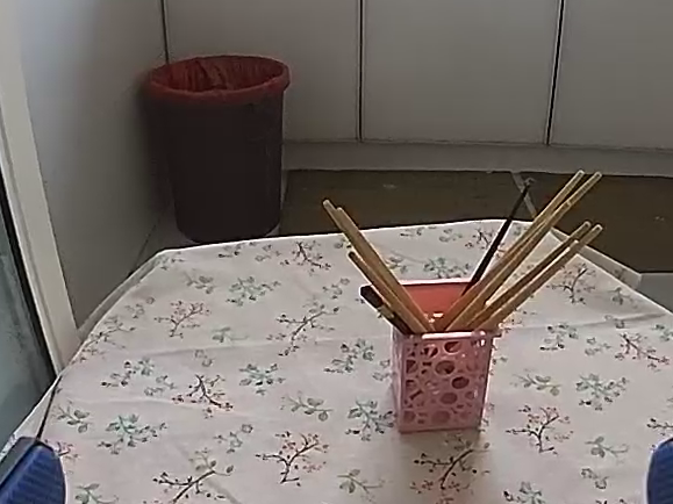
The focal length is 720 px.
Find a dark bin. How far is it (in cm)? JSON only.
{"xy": [215, 113], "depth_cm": 116.9}
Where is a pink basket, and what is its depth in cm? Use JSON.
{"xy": [441, 375], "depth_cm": 54.0}
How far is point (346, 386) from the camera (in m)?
0.62
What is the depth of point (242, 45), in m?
1.40
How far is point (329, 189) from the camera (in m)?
1.50
